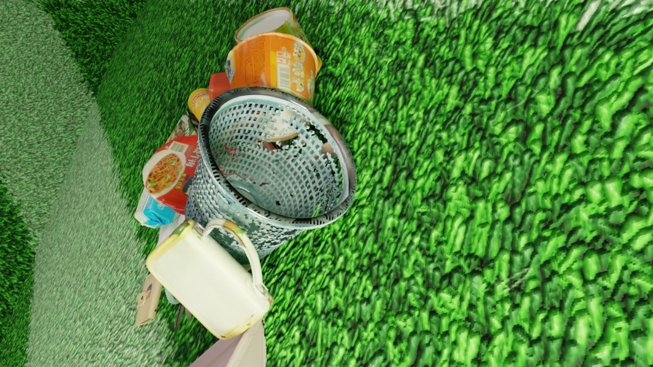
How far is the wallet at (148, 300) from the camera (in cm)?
119.3
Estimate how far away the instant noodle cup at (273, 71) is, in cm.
88.3
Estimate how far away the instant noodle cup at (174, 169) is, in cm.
106.5
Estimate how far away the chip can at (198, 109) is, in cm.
128.7
